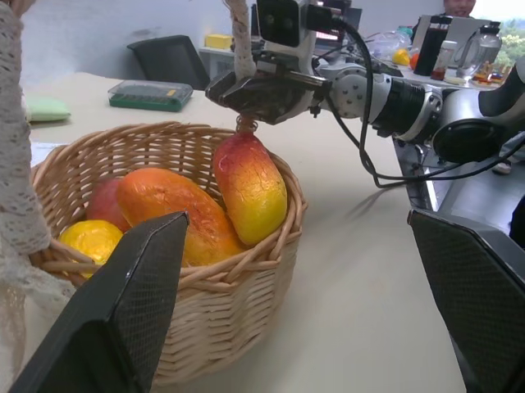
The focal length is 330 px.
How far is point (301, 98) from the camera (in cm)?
30.5
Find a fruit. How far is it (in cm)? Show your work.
Position in the image: (250, 182)
Opposite edges: (224, 199), (279, 172)
Size in the image = √((279 - 224)² + (199 - 172)²) = 61 px
True size ≈ 4.4 cm
Depth = focal length × true size / size in the image = 330 × 4.4 / 61 = 23.8 cm
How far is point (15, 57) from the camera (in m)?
0.114
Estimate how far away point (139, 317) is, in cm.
6.4
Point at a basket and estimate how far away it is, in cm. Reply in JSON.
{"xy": [228, 299], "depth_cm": 17.4}
